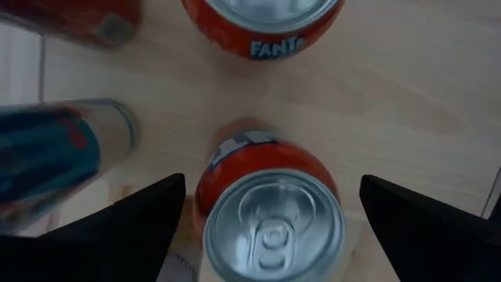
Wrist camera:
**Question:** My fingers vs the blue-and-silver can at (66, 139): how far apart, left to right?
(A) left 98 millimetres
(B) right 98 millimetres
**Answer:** (A)

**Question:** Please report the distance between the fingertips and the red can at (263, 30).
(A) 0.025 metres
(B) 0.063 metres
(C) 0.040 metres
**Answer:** (B)

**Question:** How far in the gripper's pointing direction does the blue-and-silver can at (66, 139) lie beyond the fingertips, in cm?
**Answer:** 1.6 centimetres.

